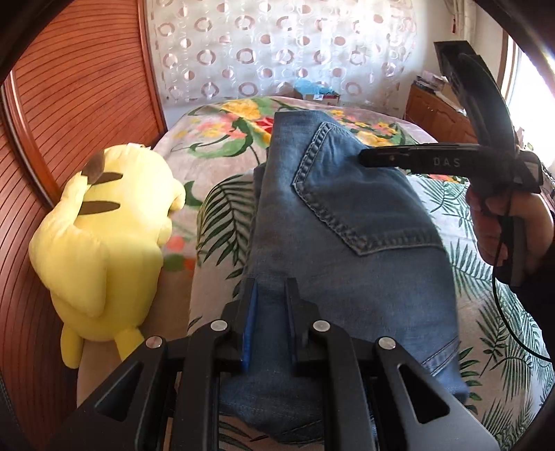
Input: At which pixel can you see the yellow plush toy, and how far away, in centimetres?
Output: column 104, row 236, 24.8 cm
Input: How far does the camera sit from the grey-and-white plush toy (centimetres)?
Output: This photo doesn't show any grey-and-white plush toy.
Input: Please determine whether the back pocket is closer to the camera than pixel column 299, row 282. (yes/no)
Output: No
